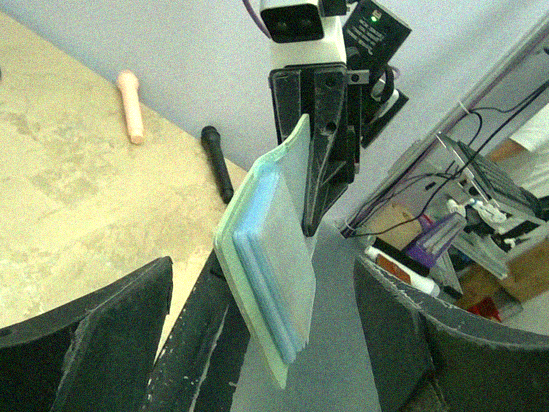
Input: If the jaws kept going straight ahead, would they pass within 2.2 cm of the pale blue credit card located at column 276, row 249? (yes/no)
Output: yes
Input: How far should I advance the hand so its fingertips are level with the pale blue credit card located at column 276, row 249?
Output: 1.3 cm
